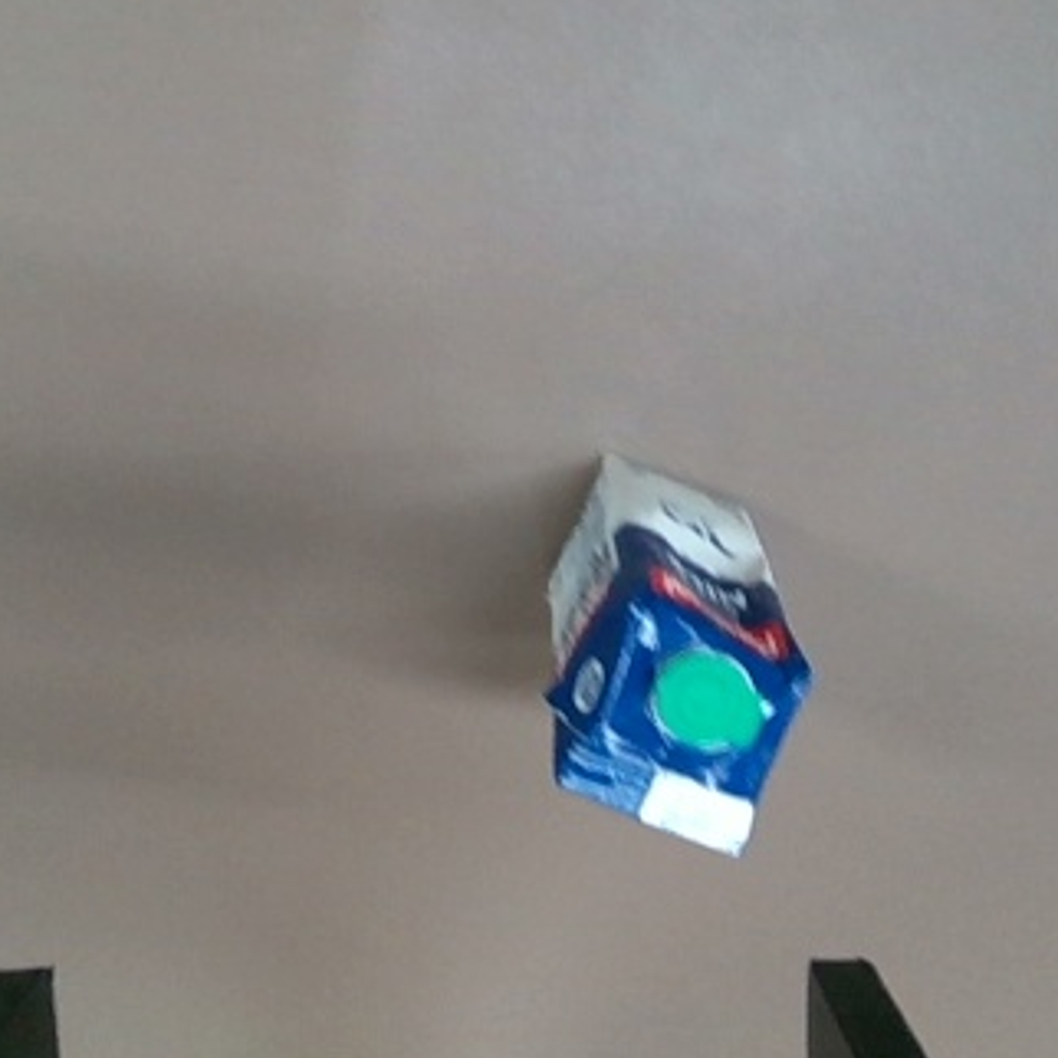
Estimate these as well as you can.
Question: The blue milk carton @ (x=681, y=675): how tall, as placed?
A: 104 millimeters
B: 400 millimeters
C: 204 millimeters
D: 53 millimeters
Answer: C: 204 millimeters

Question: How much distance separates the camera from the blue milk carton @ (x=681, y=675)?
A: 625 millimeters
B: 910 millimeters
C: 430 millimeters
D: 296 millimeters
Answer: C: 430 millimeters

